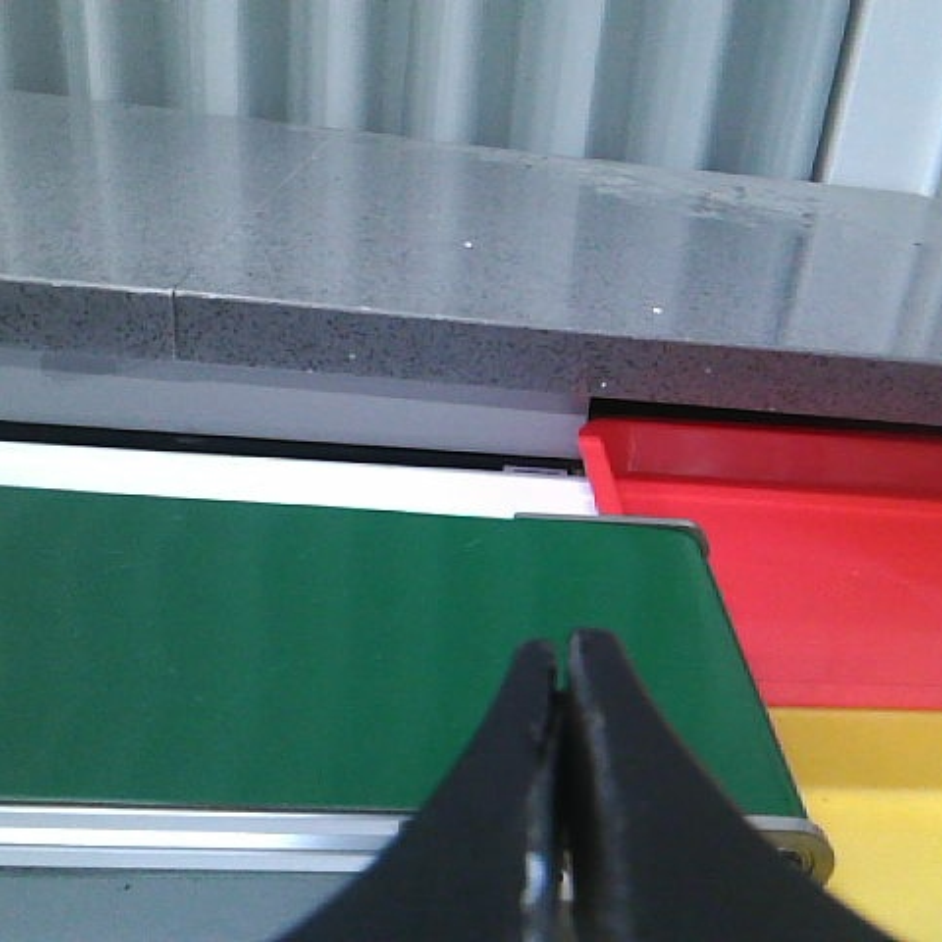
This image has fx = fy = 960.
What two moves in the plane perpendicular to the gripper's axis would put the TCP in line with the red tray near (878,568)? 164 mm to the right, 169 mm down.
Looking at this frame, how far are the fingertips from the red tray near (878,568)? Approx. 431 mm.
